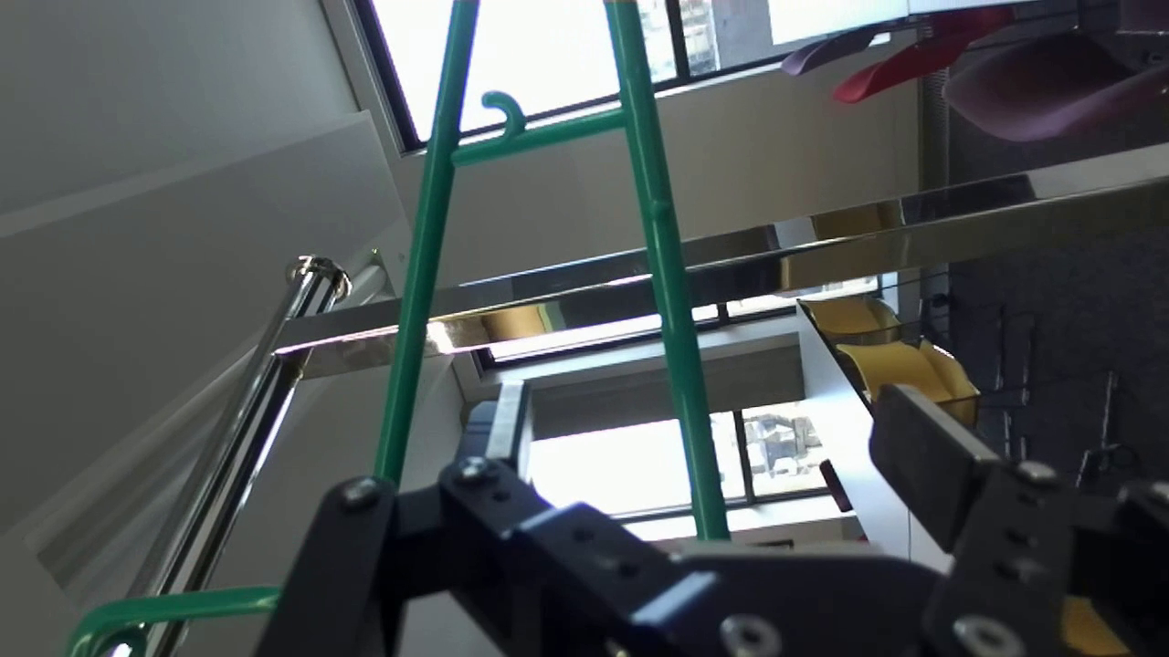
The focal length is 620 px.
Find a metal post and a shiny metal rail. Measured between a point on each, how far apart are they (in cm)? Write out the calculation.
Metal post: at (193, 537), depth ≈ 25.2 cm
Shiny metal rail: at (1078, 202), depth ≈ 25.9 cm
Offset in the image plane ≈ 38.7 cm
Depth offset = 25.9 - 25.2 = 0.7 cm
Total distance = √(offset in the image plane² + depth offset²) = √(38.7² + 0.7²) = 38.7 cm
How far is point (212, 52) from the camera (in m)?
2.136
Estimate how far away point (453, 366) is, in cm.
412.2
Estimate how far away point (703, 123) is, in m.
3.291
